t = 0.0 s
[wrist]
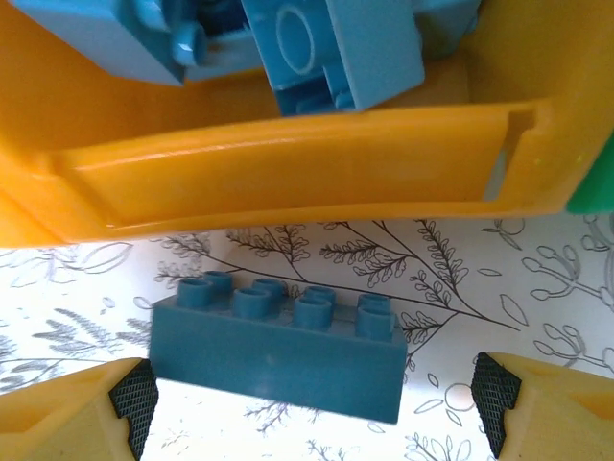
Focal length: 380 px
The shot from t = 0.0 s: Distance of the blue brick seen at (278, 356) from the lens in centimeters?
8.9 centimetres
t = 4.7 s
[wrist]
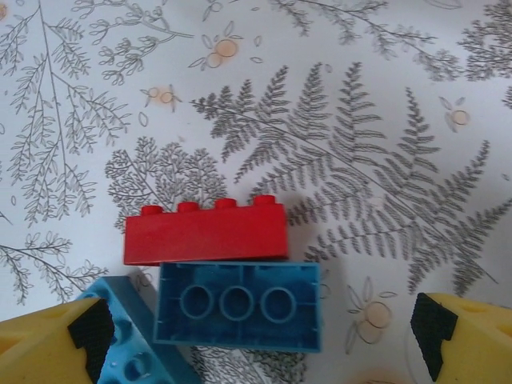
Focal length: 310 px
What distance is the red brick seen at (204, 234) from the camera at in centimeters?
12.2 centimetres
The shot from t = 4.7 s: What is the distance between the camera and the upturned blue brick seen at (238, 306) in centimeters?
12.3 centimetres
